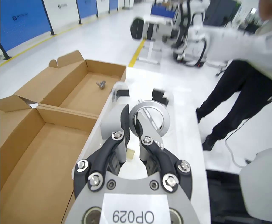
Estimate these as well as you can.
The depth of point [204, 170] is 288 mm.
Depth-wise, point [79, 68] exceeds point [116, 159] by 375 mm.
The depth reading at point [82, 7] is 2954 mm.
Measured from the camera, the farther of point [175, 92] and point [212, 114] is point [212, 114].
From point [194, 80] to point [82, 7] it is 4052 mm.
